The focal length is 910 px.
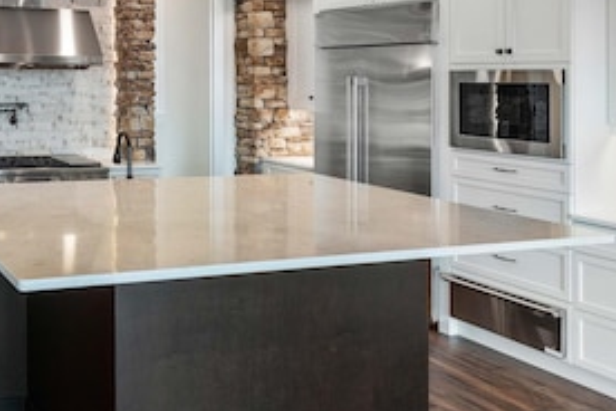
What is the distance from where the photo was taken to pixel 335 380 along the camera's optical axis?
3026mm

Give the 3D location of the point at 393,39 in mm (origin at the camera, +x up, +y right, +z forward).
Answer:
(1012, 519, 5530)

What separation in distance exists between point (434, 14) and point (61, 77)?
9.52 ft

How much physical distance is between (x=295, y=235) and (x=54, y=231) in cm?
77

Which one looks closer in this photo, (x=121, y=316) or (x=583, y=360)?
(x=121, y=316)

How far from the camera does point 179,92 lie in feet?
27.4

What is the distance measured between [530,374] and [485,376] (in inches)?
9.6

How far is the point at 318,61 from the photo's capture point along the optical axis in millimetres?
6234

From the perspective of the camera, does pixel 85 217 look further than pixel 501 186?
No

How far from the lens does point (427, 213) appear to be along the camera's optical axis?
3406 mm

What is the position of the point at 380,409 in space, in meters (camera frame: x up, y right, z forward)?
(-0.66, 0.23, 3.12)

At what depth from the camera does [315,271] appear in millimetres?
2955

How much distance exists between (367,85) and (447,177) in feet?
2.85

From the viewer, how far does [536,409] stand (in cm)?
423

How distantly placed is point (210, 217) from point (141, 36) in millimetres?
3758

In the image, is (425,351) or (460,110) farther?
(460,110)

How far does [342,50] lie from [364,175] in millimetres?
850

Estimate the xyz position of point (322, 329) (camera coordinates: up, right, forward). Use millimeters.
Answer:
(-391, 42, 2990)

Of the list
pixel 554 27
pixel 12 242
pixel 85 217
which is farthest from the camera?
pixel 554 27

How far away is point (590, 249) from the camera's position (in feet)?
14.4

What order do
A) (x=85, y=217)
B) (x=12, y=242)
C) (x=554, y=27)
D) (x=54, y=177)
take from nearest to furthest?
(x=12, y=242) → (x=85, y=217) → (x=554, y=27) → (x=54, y=177)

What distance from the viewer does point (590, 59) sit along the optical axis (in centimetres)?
445

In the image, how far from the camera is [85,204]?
3.53 m
